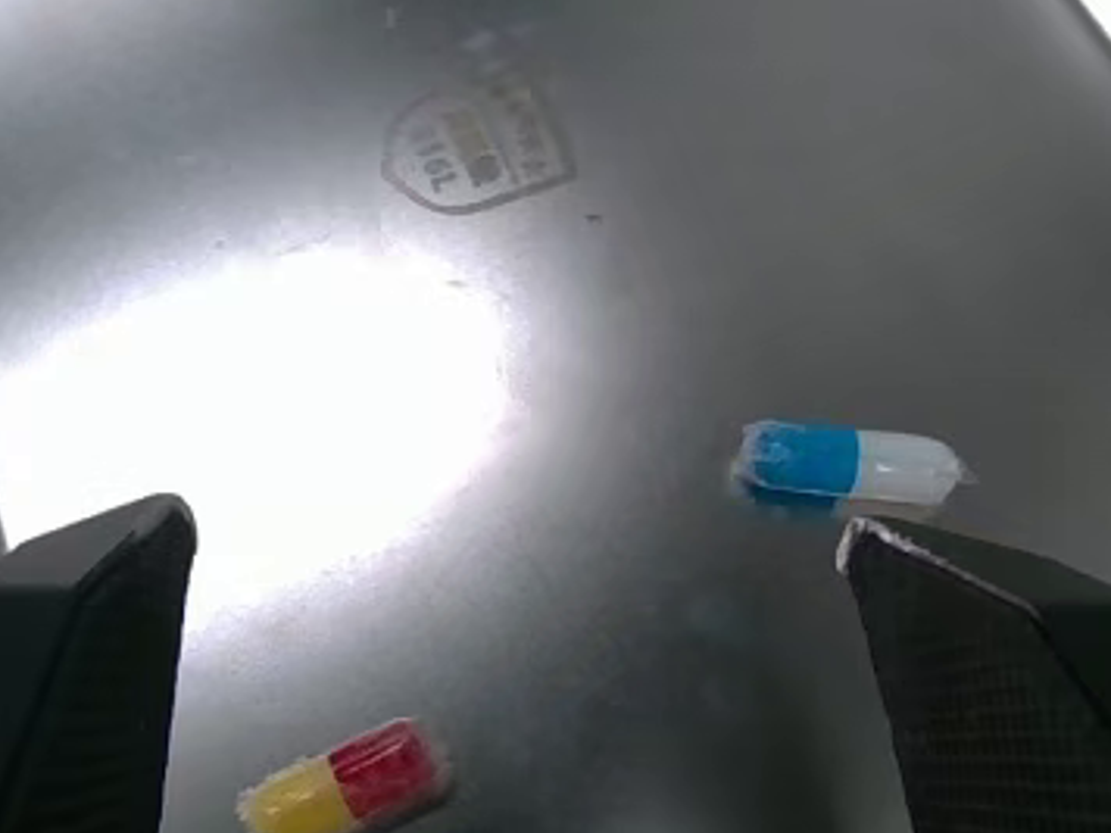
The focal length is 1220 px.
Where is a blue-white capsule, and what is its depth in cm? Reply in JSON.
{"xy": [856, 463], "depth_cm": 14.2}
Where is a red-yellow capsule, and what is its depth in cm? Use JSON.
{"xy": [341, 784], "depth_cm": 12.8}
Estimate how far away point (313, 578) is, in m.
0.142
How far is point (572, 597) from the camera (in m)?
0.140
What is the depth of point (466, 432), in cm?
14.8
